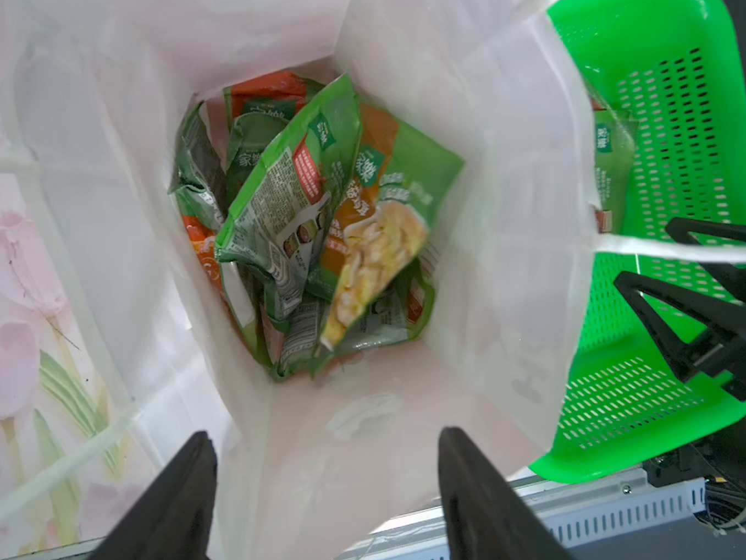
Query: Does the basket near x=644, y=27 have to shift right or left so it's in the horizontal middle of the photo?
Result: Left.
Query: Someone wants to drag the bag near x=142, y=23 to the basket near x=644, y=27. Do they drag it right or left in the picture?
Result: Right.
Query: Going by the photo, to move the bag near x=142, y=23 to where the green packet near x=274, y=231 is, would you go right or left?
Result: Right.
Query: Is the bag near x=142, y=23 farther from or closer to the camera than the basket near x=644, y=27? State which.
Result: Closer.
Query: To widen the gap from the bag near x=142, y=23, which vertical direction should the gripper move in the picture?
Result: Down.
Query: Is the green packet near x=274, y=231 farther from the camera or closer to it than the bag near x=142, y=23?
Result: Farther.
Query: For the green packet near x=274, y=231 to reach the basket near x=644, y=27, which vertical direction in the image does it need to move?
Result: Up.
